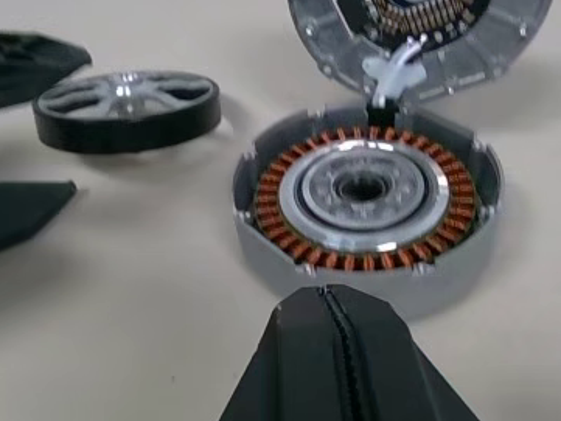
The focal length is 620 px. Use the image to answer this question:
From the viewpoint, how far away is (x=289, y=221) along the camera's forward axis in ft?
0.686

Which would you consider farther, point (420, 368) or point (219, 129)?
point (219, 129)

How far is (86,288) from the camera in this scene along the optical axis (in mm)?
223

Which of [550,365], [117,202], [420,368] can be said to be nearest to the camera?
[420,368]

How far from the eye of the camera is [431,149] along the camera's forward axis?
0.756 ft

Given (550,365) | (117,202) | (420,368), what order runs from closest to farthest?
(420,368), (550,365), (117,202)

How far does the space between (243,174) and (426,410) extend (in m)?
0.164

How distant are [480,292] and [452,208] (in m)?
0.029

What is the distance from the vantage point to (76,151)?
9.66 inches

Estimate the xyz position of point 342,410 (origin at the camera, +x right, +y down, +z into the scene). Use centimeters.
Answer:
(0.7, 2.2, 6.5)

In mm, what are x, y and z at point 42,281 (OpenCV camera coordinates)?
(-90, 27, 227)

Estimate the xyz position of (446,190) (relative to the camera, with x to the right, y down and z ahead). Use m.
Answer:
(0.056, -0.007, 0.211)

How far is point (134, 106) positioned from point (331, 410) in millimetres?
216

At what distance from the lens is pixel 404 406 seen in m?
0.066

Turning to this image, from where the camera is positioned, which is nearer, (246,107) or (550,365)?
(550,365)

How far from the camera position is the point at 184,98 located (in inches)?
10.62

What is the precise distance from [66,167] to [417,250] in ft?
0.545

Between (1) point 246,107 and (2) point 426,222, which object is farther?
(1) point 246,107

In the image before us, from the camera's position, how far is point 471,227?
0.204 meters

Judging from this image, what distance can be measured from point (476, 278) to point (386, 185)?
0.144ft

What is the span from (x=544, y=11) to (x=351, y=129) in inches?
3.06

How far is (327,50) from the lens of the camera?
23.8 centimetres

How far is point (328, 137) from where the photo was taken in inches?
9.59
